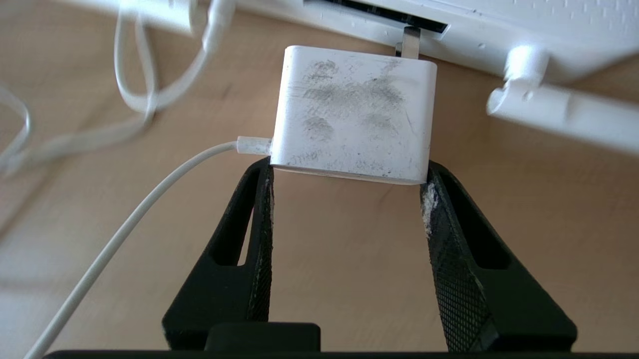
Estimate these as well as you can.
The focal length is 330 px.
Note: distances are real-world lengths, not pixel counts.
Point <250, 20> lies at a distance from point <41, 321> of about 18.3 cm.
Point <158, 225> has a depth from the camera of 15.7 cm.
From where the picture was taken, point <41, 321> is about 15.8 cm away.
Judging by eye, point <119, 343> is 15.3 cm from the camera.
Relative to the camera, point <411, 295> sits at a depth of 14.7 cm.
